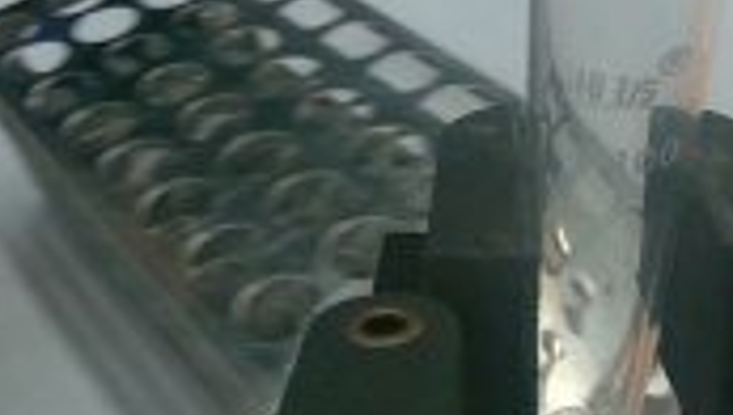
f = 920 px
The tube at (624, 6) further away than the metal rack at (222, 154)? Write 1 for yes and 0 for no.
0
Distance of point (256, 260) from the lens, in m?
Approx. 0.216m
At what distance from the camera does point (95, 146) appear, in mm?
Approx. 259mm
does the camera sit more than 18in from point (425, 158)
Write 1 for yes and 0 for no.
0
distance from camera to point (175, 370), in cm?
Approx. 29.4cm
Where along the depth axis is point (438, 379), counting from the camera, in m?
Approx. 0.066m
